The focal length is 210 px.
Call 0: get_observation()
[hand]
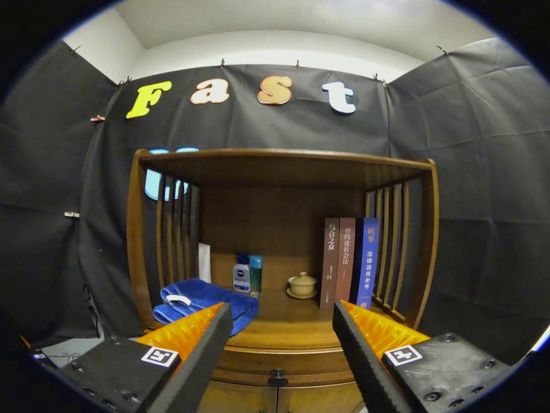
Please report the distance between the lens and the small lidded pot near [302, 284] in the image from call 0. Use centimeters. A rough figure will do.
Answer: 52
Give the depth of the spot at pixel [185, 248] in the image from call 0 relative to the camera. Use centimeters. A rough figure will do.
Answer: 54
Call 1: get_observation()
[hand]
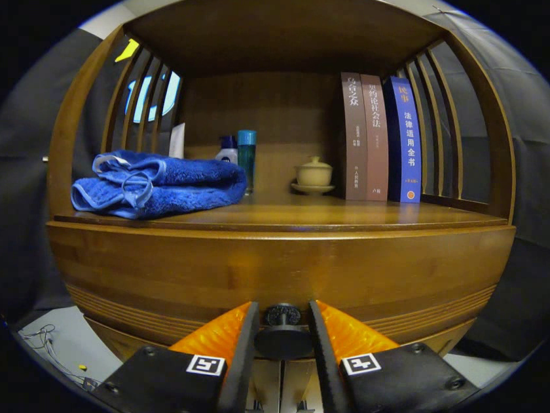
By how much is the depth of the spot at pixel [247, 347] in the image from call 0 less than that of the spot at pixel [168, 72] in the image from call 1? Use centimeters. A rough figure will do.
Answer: 5
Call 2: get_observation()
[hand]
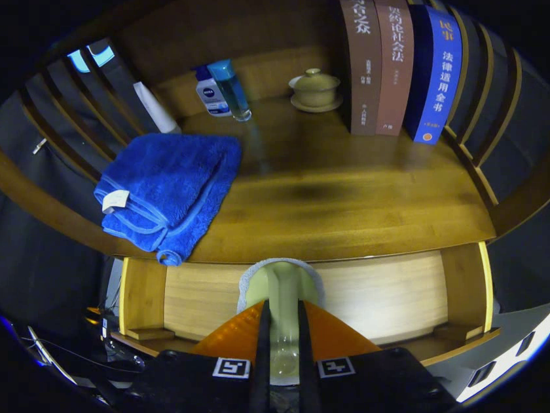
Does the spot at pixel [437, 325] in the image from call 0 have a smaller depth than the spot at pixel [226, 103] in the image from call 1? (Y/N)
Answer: N
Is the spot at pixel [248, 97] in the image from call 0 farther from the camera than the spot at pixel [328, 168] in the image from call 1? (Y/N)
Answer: Y
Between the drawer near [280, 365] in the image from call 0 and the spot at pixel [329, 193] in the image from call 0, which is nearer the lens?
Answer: drawer near [280, 365] in the image from call 0
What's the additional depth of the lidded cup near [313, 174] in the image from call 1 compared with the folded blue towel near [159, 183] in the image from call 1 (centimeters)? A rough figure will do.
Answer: 21
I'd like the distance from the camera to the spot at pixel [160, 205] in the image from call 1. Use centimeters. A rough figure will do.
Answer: 15
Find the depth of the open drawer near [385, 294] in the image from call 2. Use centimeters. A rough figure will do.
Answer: 25
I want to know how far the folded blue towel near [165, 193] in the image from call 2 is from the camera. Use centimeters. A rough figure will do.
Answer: 21
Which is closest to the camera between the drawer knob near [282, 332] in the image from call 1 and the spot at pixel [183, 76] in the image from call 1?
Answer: drawer knob near [282, 332] in the image from call 1
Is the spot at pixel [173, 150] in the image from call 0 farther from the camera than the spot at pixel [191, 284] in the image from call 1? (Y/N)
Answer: Y
